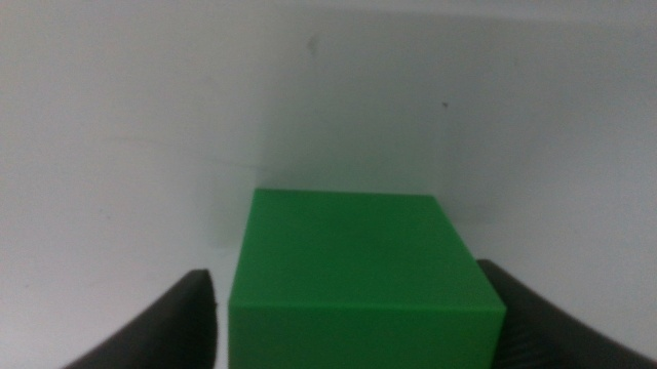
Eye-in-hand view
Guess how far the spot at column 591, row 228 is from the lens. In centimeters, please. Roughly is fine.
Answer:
Its depth is about 14 cm.
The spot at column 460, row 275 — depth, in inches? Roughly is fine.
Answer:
4 in.
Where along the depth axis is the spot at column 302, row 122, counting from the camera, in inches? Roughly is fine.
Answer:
5 in.
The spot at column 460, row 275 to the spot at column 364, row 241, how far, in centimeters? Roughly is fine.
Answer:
They're about 2 cm apart.
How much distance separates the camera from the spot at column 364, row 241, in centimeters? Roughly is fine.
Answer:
It's about 11 cm away.
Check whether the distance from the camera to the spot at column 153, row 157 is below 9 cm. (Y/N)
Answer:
N
